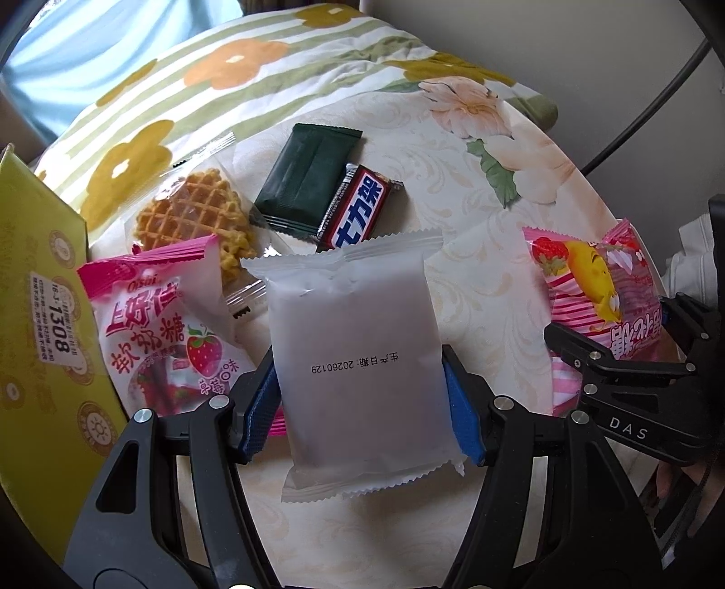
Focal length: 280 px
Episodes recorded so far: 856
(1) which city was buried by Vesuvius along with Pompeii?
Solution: Herculaneum
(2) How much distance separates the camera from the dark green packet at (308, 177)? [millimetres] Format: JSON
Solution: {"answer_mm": 179}
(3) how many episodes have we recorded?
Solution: 856 episodes
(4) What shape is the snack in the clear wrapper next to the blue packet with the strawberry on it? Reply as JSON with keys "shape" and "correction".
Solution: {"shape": "round waffle", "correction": "the strawberry packet is pink and white, not blue"}
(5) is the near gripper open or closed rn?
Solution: Open, jaws apart around a packet
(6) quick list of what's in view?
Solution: A white packet, a wrapped waffle, a dark green packet, a small chocolate bar, two pink snack bags, a yellow-green box, patterned fabric and black gripper parts.
